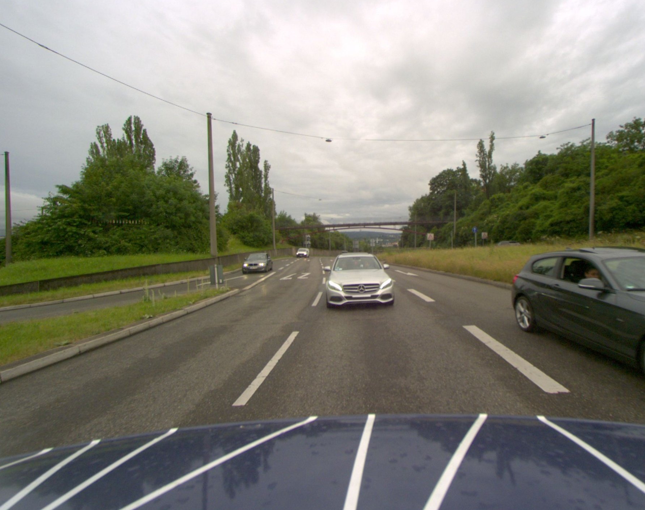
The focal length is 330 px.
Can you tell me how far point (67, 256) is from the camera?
88.6ft

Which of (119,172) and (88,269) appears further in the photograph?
(119,172)

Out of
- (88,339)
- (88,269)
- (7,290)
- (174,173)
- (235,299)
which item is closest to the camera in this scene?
(88,339)

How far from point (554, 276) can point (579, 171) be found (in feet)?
161

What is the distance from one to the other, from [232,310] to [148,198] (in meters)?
21.4

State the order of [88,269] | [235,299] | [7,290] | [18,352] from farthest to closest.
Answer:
[88,269] > [7,290] > [235,299] > [18,352]

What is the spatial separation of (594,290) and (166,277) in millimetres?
20885

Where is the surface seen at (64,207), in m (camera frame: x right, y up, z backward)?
(-17.33, 3.32, -25.84)

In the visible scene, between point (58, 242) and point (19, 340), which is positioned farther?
point (58, 242)

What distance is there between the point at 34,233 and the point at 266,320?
25862 millimetres

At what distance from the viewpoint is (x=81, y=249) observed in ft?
87.8

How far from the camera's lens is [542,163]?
2333 inches

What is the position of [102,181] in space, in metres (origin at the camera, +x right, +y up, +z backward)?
(-18.13, 6.25, -31.10)

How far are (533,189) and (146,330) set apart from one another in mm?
56199

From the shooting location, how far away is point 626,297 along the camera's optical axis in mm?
3591

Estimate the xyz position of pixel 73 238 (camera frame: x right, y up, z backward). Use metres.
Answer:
(-17.23, 1.24, -26.59)

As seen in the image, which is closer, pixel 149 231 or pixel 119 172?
pixel 149 231

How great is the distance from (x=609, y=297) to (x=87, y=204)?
32249mm

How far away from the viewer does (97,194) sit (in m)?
27.8

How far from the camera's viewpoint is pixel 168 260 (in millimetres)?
23680

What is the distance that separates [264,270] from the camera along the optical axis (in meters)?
24.2

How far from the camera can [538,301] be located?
4.75 meters

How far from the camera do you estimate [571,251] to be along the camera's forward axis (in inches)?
487
